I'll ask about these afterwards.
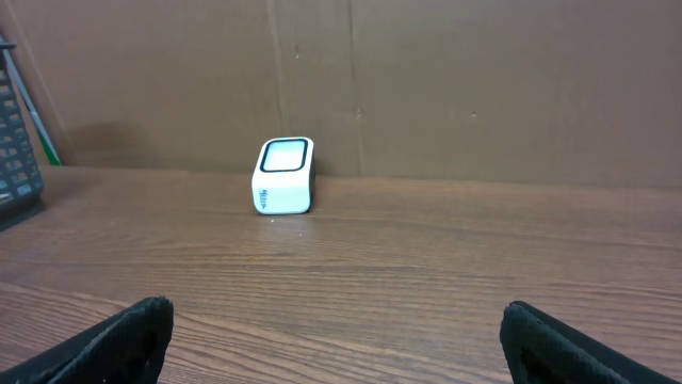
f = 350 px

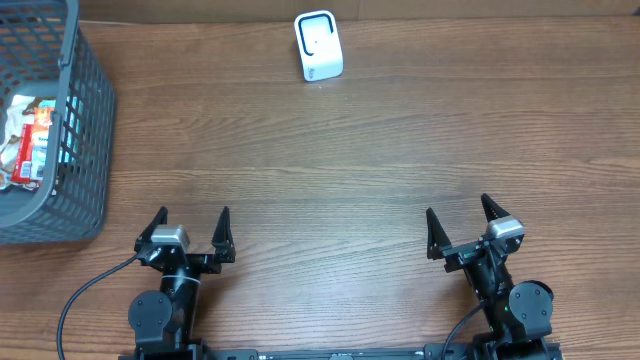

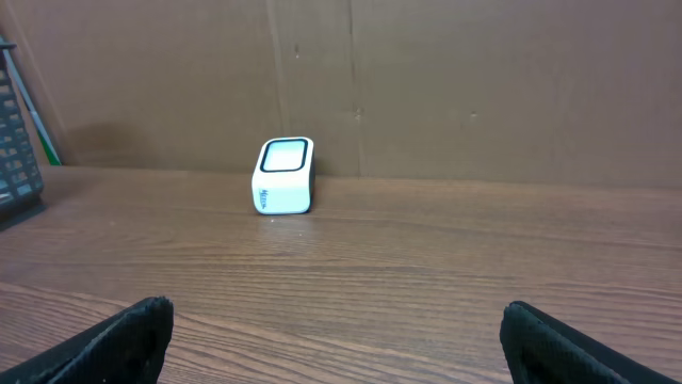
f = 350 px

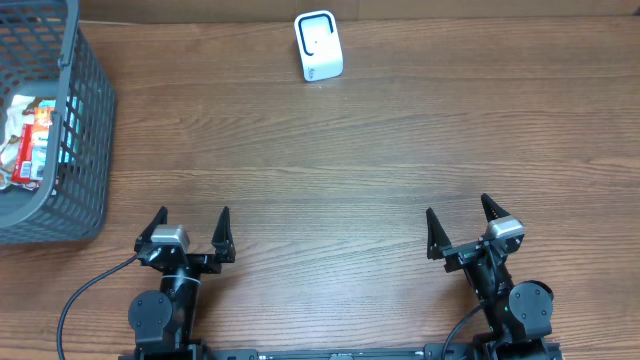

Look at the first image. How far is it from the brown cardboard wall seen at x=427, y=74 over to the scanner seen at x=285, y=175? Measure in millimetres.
275 mm
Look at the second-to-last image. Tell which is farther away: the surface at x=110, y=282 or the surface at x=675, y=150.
the surface at x=675, y=150
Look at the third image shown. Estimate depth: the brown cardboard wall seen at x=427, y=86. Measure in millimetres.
552 mm
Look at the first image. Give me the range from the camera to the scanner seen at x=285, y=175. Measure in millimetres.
525 mm
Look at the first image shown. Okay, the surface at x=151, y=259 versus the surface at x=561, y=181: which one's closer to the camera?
the surface at x=151, y=259
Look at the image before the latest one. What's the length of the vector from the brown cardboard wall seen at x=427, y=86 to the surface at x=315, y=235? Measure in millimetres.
295 mm
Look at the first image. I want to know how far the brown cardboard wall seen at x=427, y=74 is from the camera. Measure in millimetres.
543 mm
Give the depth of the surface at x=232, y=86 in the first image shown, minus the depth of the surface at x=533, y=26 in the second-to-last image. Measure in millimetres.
185 mm
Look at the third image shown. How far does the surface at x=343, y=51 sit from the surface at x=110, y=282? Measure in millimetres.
471 mm
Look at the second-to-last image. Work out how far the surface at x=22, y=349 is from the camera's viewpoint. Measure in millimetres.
336 mm
